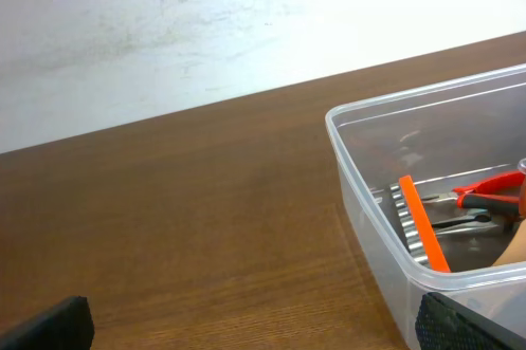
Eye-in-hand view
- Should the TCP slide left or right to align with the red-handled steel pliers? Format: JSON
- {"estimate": "right"}
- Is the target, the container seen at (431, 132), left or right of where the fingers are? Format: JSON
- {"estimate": "right"}
